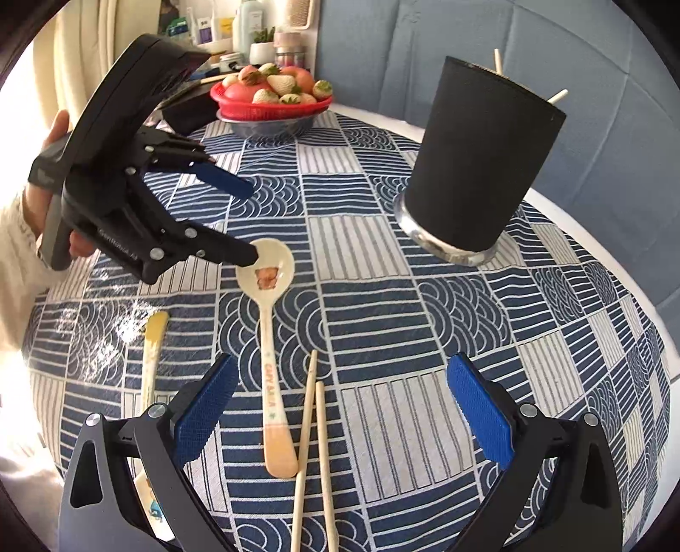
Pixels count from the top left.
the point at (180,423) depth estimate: 0.060 m
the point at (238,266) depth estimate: 0.174 m
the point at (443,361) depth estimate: 0.162 m
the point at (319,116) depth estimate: 0.395 m
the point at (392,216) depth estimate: 0.245 m
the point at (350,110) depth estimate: 0.456 m
